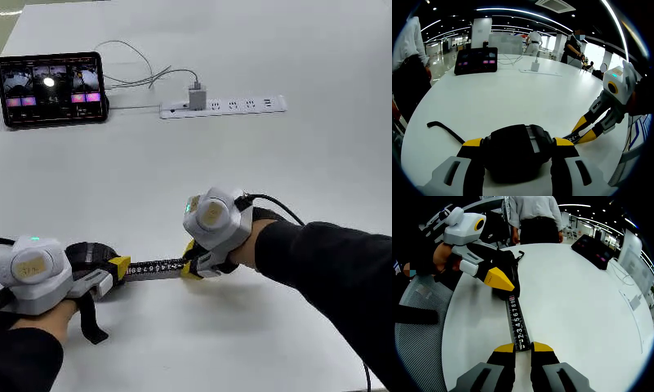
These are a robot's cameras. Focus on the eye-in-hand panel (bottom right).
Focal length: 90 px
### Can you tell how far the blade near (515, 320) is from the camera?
0.125 metres.

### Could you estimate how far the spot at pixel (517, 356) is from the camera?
0.112 metres.

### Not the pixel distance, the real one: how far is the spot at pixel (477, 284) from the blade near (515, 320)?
0.197 metres.

